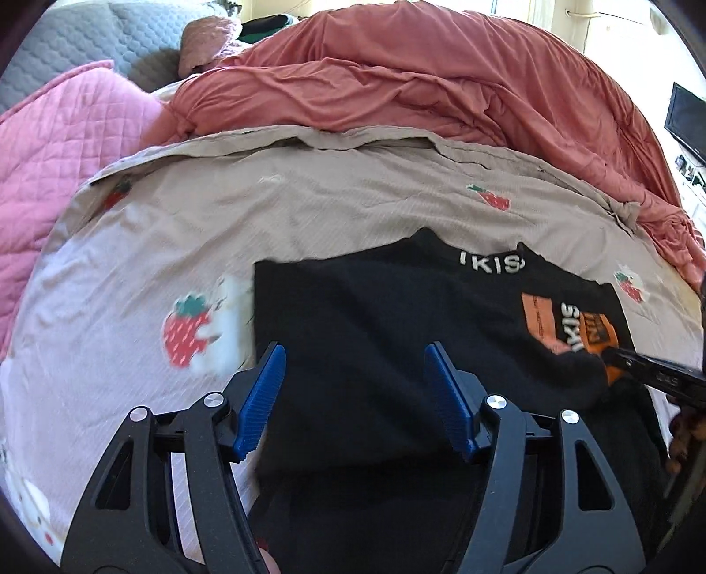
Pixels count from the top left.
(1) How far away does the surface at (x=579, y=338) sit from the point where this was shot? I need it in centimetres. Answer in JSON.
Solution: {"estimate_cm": 18.9}
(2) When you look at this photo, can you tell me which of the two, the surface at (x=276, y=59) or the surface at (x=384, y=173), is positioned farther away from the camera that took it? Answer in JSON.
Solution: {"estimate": "surface at (x=276, y=59)"}
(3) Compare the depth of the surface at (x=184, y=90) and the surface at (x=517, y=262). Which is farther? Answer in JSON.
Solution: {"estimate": "surface at (x=184, y=90)"}
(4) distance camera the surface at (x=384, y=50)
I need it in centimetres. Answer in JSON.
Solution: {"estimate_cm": 38.9}
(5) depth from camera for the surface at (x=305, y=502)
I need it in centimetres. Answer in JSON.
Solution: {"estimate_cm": 10.5}
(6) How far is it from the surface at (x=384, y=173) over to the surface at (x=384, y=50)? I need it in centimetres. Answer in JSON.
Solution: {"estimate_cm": 30.2}
